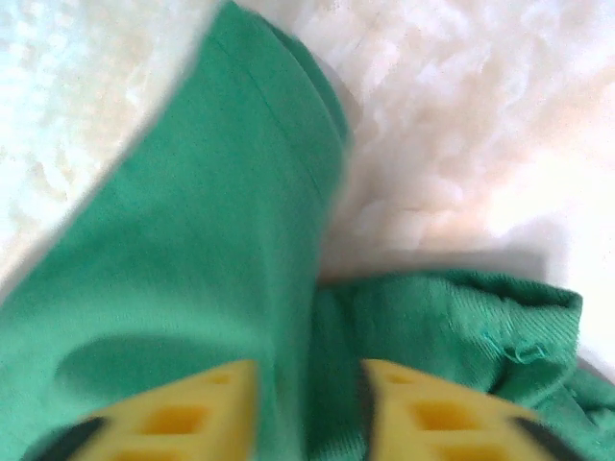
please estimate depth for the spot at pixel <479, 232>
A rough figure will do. 12 centimeters
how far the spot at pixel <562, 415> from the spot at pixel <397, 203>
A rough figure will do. 8 centimeters
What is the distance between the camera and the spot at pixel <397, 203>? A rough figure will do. 13 centimeters
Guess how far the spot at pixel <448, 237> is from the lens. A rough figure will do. 12 centimeters
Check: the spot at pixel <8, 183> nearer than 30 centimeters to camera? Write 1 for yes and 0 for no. 1
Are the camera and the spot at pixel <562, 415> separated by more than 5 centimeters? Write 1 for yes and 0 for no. 1
